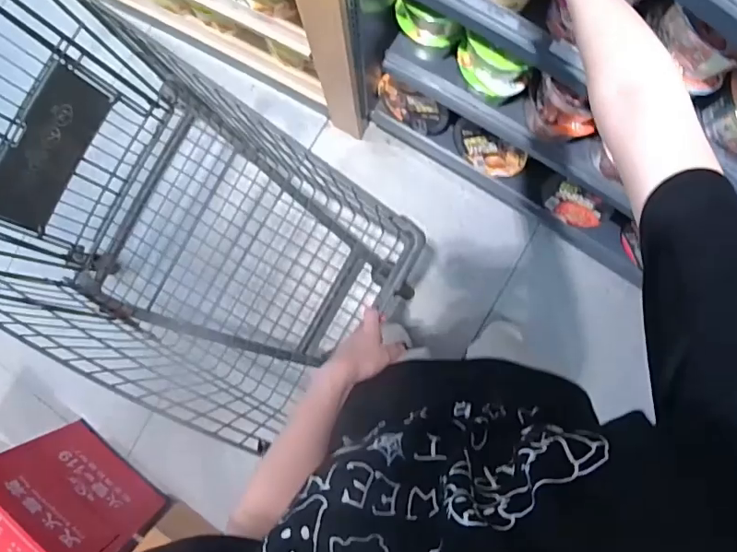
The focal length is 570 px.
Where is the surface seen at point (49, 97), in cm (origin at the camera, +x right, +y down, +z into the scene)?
(-46.8, -25.1, 70.6)

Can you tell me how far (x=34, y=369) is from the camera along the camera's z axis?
4.312ft

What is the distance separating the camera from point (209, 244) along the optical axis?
3.132 feet

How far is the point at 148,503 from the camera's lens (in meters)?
1.245

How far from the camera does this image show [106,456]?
51.28 inches

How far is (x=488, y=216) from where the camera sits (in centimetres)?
136.8

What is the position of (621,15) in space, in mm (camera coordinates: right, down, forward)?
(185, -182, 348)

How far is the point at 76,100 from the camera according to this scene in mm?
755

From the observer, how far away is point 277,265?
0.945 metres

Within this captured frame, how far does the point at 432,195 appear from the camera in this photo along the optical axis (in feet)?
4.556

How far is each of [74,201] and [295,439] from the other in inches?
23.95

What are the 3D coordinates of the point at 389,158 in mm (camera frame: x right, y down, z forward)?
(54, -293, 1392)

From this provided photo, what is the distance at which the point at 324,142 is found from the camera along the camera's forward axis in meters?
1.377
